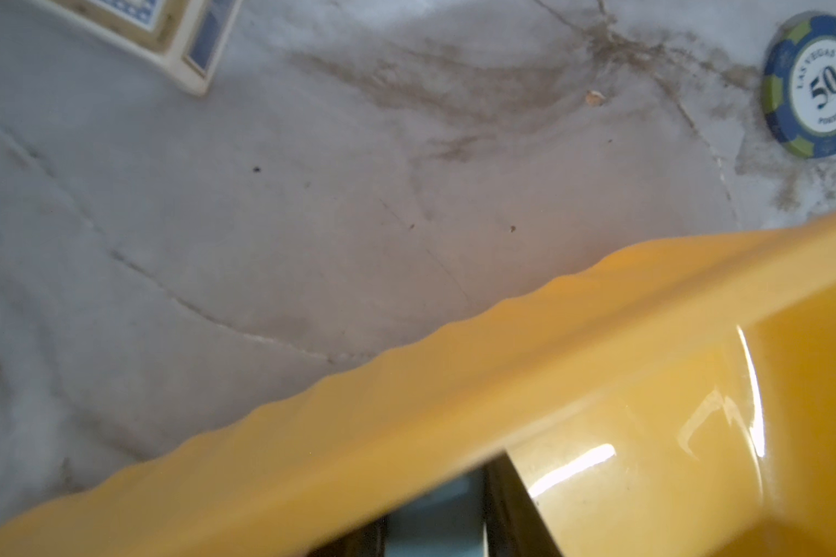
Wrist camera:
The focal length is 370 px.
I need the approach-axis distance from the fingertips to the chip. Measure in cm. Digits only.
6.1

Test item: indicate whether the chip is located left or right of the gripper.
right

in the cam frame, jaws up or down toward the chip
up

